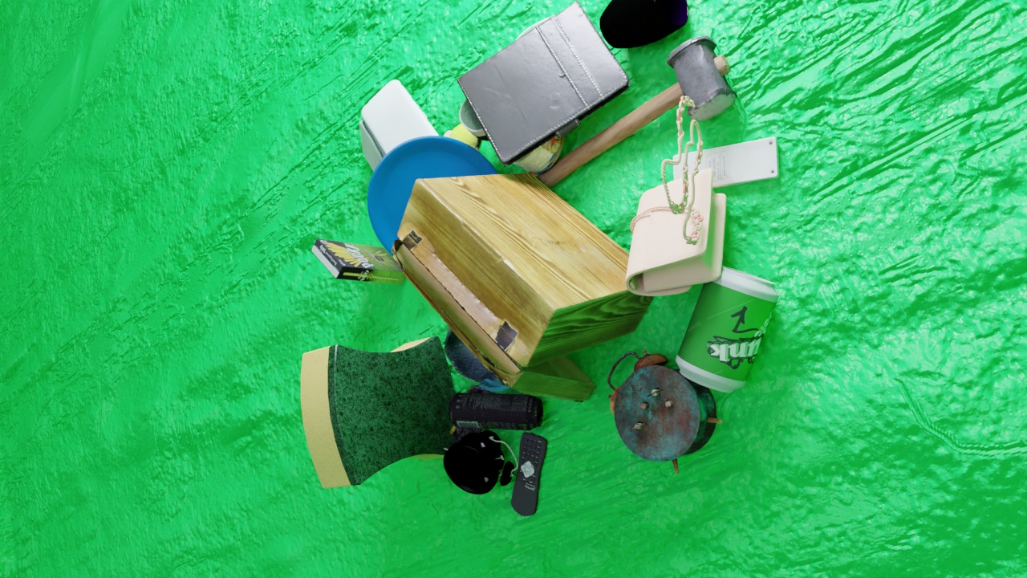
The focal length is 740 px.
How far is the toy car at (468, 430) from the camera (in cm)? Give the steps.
Edges: (471, 385), (465, 435)
Real size ≈ 7.9 cm
Apparent size = sqrt((471 - 465)^2 + (435 - 385)^2) = 50 px
Distance from the camera = focal length * real size / apparent size = 740 * 7.9 / 50 = 116.9 cm
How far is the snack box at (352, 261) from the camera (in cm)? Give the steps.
Edges: (316, 257), (401, 269)
Real size ≈ 14.4 cm
Apparent size = sqrt((401 - 316)^2 + (269 - 257)^2) = 86 px
Distance from the camera = focal length * real size / apparent size = 740 * 14.4 / 86 = 123.9 cm
